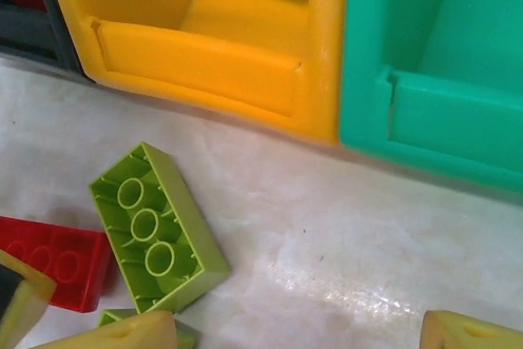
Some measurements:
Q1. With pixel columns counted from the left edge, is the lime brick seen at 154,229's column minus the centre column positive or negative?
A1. Negative.

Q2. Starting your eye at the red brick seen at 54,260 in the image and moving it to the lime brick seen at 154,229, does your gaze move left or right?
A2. Right.

